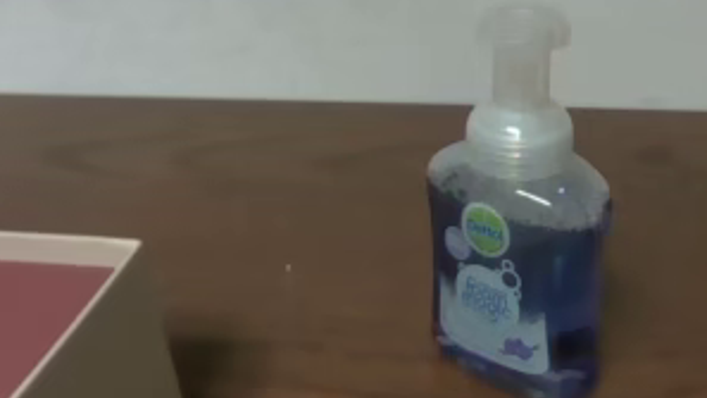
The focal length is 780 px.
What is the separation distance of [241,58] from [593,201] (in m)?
0.404

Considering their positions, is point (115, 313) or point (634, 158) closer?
point (115, 313)

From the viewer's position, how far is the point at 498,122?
28.7 centimetres

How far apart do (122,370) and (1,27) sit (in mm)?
463

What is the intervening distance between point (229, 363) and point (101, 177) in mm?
224

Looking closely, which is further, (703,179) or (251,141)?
(251,141)

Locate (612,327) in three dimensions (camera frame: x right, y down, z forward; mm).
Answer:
(129, 64, 369)

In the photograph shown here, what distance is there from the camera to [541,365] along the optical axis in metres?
0.319

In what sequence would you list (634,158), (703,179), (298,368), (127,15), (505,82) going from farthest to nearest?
1. (127,15)
2. (634,158)
3. (703,179)
4. (298,368)
5. (505,82)

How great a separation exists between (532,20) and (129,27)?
0.312 metres

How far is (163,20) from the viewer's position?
2.067ft

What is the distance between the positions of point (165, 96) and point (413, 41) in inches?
8.33

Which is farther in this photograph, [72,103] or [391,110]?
[72,103]

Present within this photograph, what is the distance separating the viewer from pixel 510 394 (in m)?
0.338

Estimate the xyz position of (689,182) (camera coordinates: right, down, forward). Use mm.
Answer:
(222, -11, 484)

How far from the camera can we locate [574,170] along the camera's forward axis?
0.953 feet

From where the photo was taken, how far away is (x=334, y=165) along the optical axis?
54.1 cm

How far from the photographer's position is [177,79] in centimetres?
65.5

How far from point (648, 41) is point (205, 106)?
35.1 cm

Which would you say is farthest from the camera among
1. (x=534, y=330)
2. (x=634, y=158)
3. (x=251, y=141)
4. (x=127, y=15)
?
(x=127, y=15)

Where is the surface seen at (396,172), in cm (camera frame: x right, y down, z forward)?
(3.1, -1.8, 52.7)

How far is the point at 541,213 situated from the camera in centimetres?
28.5

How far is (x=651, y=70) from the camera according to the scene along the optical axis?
22.26 inches
